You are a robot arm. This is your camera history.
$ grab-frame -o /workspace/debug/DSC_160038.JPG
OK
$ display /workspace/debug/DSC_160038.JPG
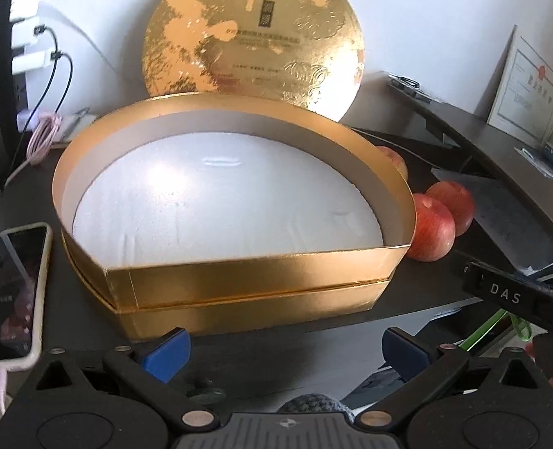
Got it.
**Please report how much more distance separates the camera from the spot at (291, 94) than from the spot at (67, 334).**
27.8 cm

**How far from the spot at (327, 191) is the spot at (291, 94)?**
19.5 cm

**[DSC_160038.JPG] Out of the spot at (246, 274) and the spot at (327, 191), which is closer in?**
the spot at (246, 274)

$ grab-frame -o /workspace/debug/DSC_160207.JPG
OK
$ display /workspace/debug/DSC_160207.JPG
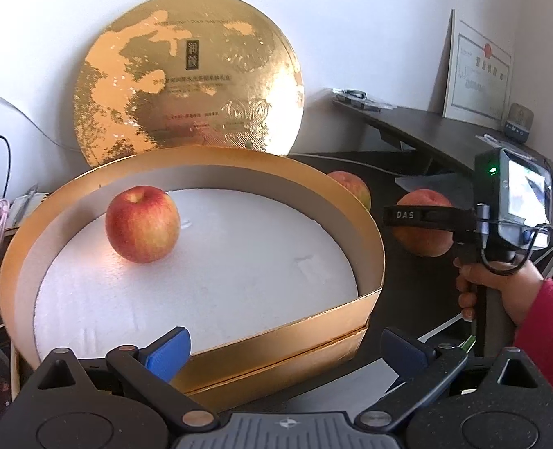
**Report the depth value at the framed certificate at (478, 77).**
68.0 cm

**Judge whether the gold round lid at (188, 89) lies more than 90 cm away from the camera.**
no

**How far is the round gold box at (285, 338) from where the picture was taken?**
17.9 cm

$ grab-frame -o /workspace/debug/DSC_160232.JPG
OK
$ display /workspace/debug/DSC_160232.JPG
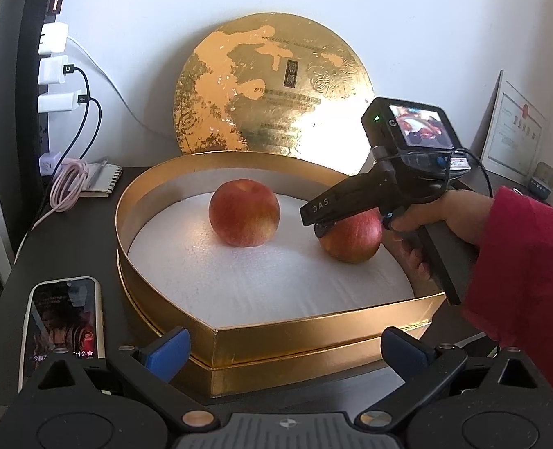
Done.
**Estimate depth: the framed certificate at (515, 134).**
74.3 cm

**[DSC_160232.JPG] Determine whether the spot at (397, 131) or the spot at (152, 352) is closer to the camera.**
the spot at (152, 352)

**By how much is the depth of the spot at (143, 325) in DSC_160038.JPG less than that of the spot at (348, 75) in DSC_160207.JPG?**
39.9 cm

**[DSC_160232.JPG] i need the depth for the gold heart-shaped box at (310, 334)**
20.0 cm

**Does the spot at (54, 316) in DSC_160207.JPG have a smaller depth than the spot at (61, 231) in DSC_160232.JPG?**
yes

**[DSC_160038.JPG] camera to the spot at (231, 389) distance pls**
30.4 cm

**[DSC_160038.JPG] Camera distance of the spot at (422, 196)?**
34.4 cm

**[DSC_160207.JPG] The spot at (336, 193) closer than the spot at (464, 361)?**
no

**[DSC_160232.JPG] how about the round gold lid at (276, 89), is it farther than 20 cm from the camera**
yes

